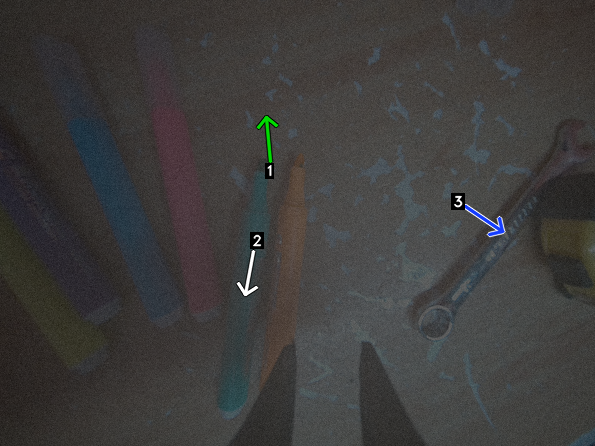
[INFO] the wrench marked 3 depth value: 13.9 cm
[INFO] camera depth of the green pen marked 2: 13.1 cm
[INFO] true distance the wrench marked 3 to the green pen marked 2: 15.2 cm
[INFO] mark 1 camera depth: 13.9 cm
